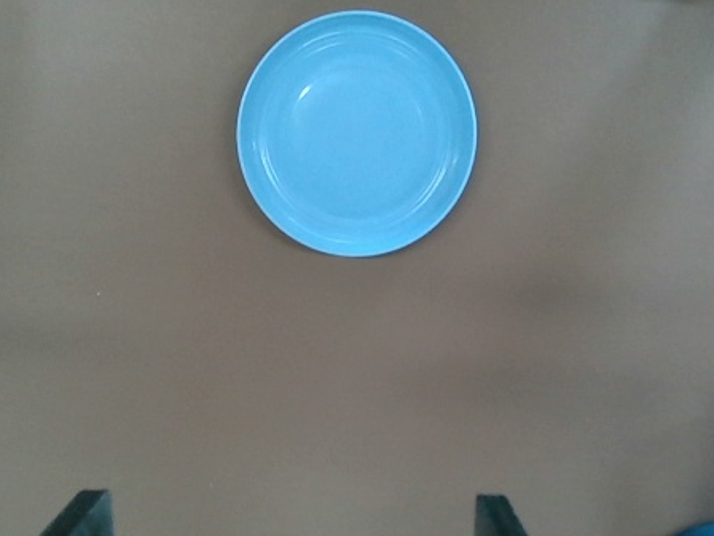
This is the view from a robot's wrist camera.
(1) Width of the blue plate located at <356, 118> please. [inches] No need to be exact. Tell me briefly.
Solution: About 8 inches, judging by the image.
(2) How far from the camera would you say the blue plate located at <356, 118> is, in inches? No need to be exact. Tell me briefly.
Solution: It's 21 inches away.
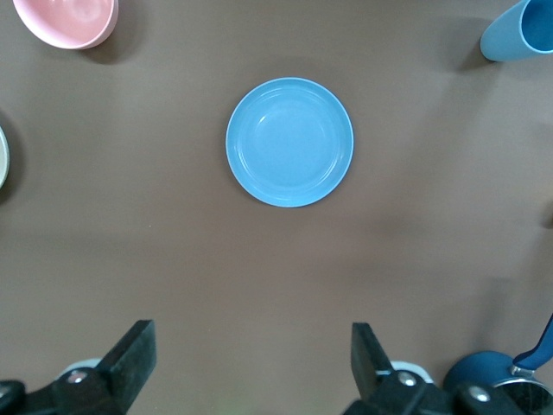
(3) How far from the camera would you say the blue plate located at <290, 131> is, in inches? No need to be exact. Tell me briefly.
Solution: It's 21 inches away.
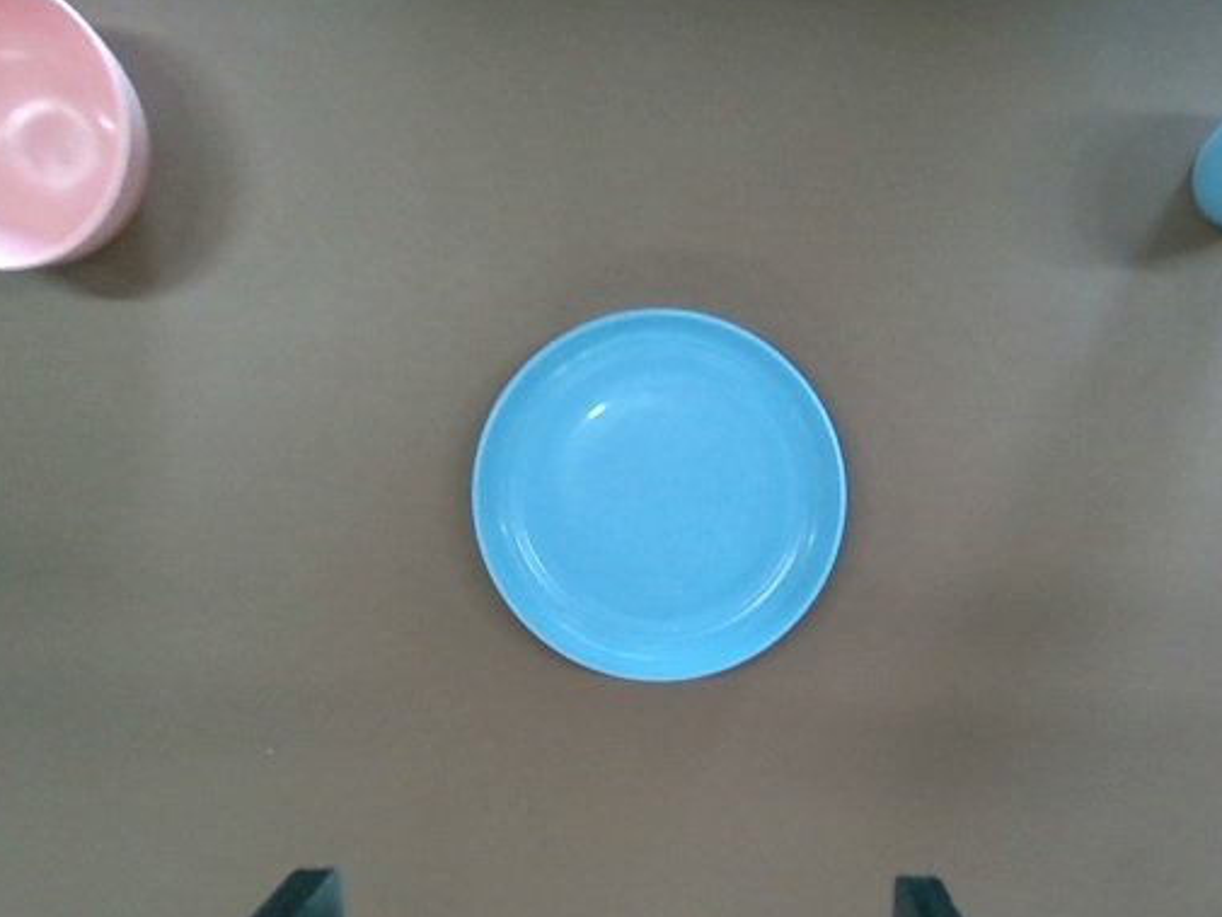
(4) How far from the camera would you say the blue plate located at <659, 475> is, in inches? No need to be exact. Tell me briefly.
Solution: It's 20 inches away.
